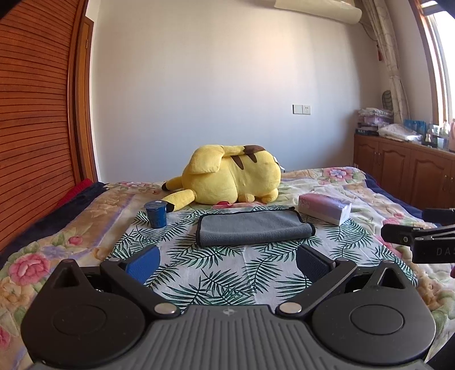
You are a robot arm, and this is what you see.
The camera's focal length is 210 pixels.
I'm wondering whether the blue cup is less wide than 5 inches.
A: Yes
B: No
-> A
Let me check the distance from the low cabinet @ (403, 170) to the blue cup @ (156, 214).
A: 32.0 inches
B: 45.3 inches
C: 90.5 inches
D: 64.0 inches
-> D
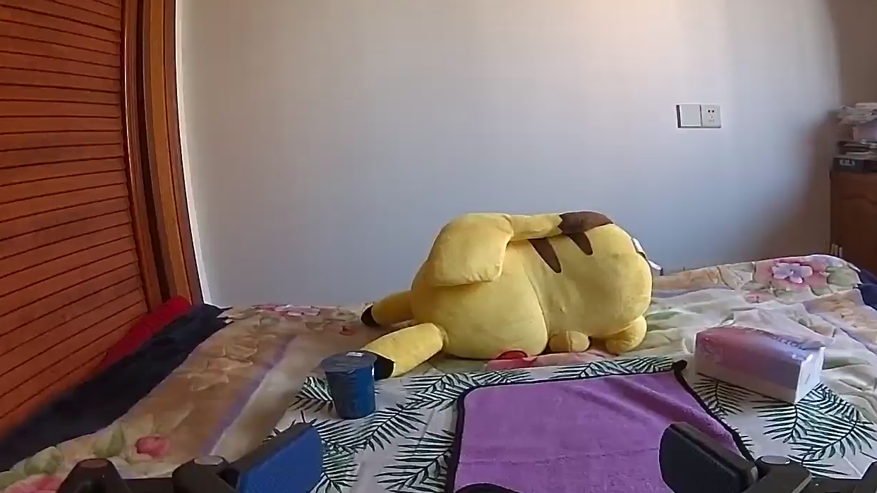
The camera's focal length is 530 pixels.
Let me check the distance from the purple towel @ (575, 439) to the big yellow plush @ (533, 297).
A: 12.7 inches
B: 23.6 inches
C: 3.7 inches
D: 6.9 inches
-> A
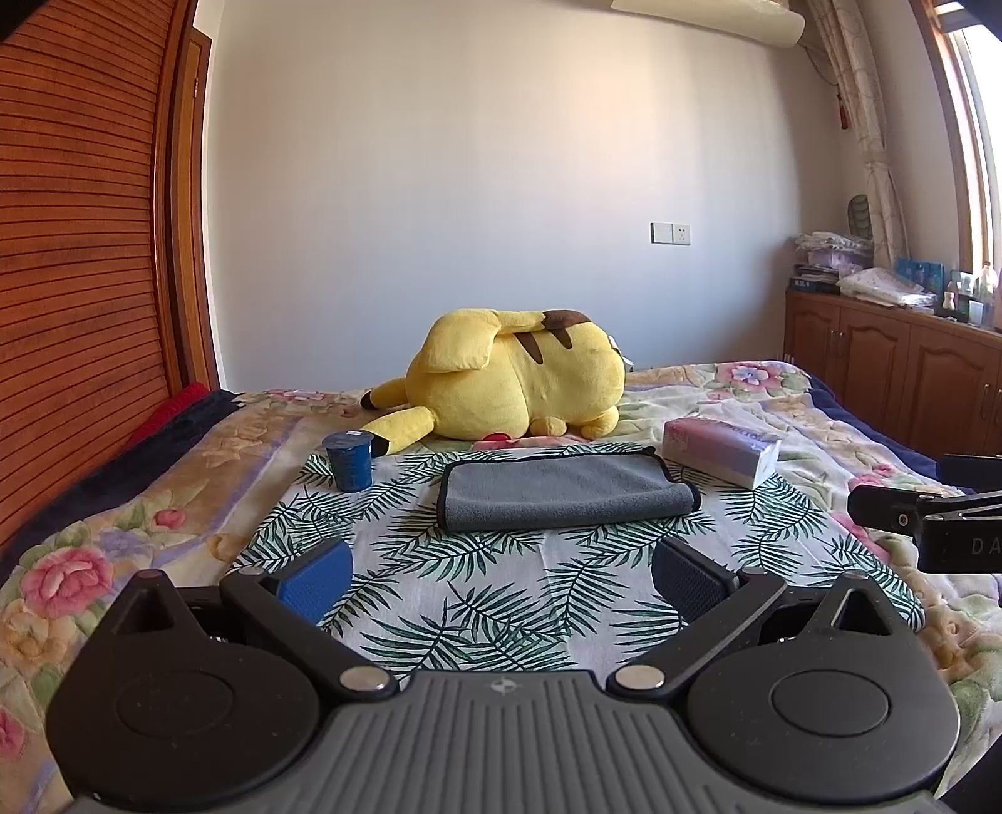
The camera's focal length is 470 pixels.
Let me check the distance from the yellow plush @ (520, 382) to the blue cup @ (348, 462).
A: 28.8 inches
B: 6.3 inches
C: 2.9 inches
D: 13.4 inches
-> D
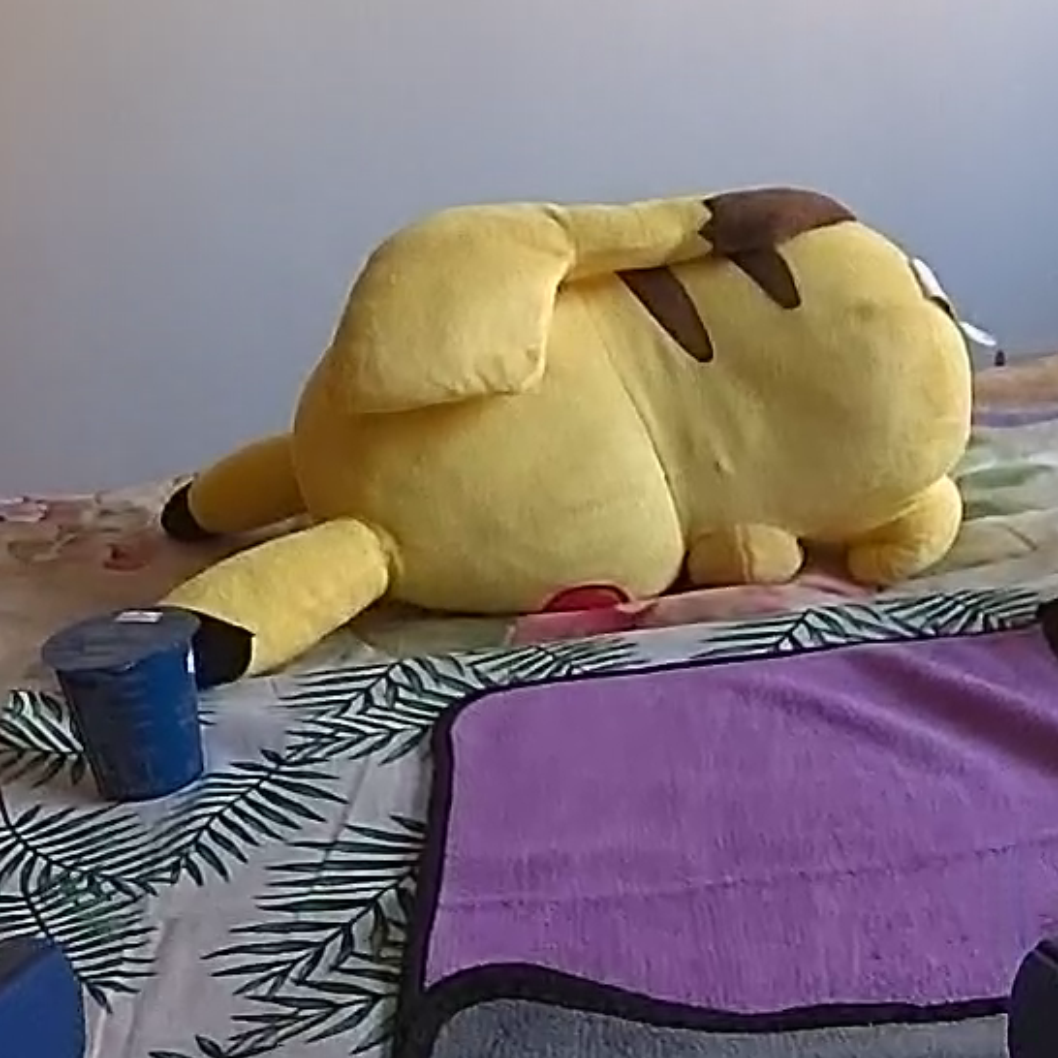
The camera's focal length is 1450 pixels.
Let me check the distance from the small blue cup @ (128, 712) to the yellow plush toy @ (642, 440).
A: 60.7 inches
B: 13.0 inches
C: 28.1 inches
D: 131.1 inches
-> B
